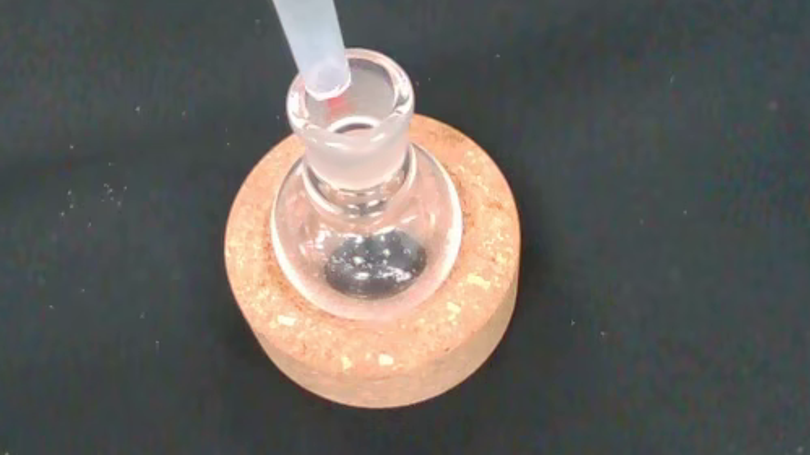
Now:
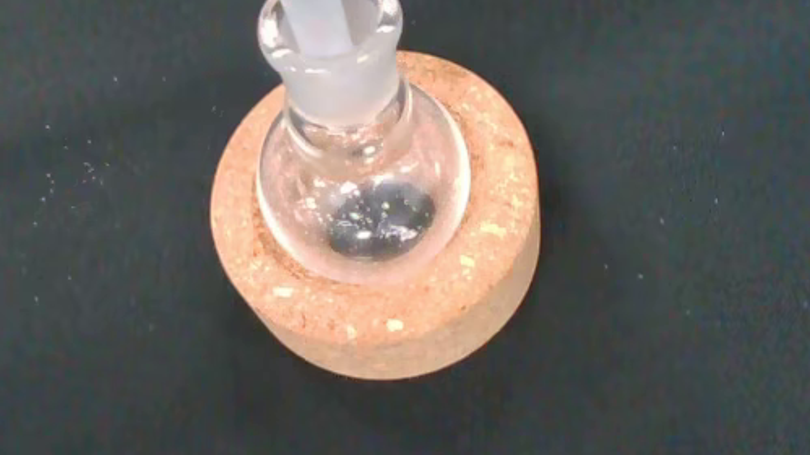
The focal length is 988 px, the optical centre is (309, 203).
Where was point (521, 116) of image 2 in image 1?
[510, 180]
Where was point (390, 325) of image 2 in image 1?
[381, 359]
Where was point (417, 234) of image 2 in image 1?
[411, 277]
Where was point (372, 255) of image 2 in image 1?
[369, 294]
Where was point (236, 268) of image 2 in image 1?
[245, 296]
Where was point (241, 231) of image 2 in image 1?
[252, 262]
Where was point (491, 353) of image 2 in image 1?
[465, 391]
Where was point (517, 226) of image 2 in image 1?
[499, 280]
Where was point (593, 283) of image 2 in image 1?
[560, 336]
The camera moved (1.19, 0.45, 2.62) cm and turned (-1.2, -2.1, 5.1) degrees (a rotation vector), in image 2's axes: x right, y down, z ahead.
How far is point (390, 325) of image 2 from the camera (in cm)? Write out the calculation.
In image 1: (381, 359)
Lens distortion: small
With the camera's turn undone = (381, 359) rotated by (1.2, 2.1, -5.1) degrees = (430, 330)
Parallax in x = 430 − 390 = 40 px
Pixels from centre = 430 − 309 = 121 px
Depth = (focal length × move right − pixels from centre × move ahead) / parallax = (988 × 1.19 − 121 × 2.62) / 40 = (1175.72 − 317.02) / 40 = 858.7 / 40 = 21.5 cm
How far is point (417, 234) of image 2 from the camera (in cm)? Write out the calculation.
In image 1: (411, 277)
Lens distortion: small
With the camera's turn undone = (411, 277) rotated by (1.2, 2.1, -5.1) degrees = (453, 246)
Parallax in x = 453 − 417 = 36 px
Pixels from centre = 453 − 309 = 144 px
Depth = (focal length × move right − pixels from centre × move ahead) / parallax = (988 × 1.19 − 144 × 2.62) / 36 = (1175.72 − 377.28) / 36 = 798.44 / 36 = 22.2 cm
